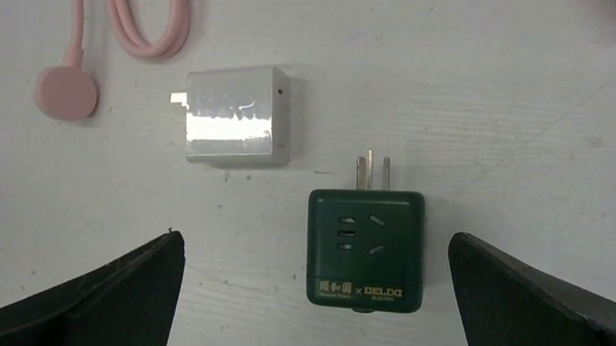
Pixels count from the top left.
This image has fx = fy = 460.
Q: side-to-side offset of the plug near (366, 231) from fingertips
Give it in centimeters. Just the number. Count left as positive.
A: -2.3
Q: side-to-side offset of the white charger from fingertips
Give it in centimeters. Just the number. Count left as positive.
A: 4.7
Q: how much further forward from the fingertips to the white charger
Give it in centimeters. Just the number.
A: 12.4
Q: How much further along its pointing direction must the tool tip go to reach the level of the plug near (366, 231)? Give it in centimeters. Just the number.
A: 4.1
